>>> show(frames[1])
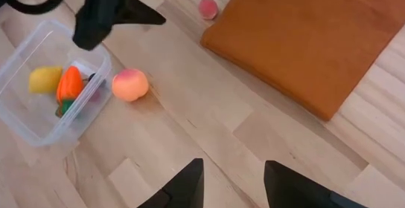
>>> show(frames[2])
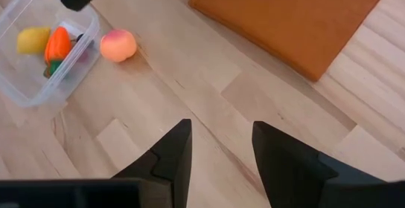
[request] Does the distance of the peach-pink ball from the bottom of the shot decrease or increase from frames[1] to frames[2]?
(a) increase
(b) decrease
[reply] a
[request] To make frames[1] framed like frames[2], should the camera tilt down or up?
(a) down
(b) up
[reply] a
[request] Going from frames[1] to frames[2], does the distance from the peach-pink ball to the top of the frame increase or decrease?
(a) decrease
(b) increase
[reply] a
